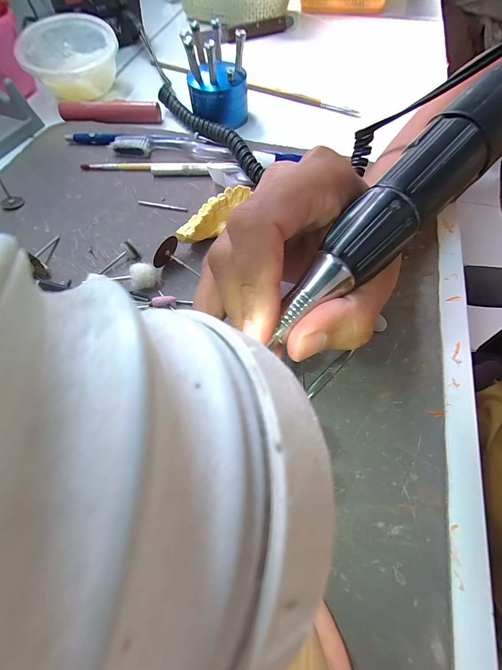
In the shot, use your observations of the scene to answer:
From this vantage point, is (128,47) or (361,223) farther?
(128,47)

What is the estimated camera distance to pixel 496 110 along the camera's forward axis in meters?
0.108

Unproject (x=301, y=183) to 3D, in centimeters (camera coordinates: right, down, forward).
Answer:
(1.8, -5.4, 10.4)

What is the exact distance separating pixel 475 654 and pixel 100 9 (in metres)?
0.654

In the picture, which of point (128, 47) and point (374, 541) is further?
point (128, 47)

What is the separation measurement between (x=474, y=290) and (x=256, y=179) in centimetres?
37.3

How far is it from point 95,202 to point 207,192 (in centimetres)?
9.7

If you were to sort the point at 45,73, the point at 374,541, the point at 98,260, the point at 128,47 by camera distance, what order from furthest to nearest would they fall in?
the point at 128,47
the point at 45,73
the point at 98,260
the point at 374,541

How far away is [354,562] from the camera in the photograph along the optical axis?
0.135 metres

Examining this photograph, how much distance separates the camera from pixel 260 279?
9.9 cm

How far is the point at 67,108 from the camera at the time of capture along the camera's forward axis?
1.000 ft

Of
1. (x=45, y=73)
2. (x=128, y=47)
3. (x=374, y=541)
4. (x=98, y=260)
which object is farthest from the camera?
(x=128, y=47)

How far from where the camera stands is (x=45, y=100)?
1.128ft

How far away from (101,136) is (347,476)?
14.23 inches

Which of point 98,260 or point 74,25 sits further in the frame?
point 74,25

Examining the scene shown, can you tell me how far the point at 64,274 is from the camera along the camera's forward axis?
21.8cm

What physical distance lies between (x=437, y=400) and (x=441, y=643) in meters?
0.106

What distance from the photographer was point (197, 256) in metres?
0.224

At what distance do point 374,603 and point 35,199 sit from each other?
14.40 inches

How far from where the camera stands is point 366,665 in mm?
119

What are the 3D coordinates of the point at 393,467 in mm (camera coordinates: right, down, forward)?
(75, 70, 153)

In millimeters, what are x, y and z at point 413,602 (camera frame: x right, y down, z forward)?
(71, 117, 127)

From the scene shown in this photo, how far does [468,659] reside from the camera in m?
0.121
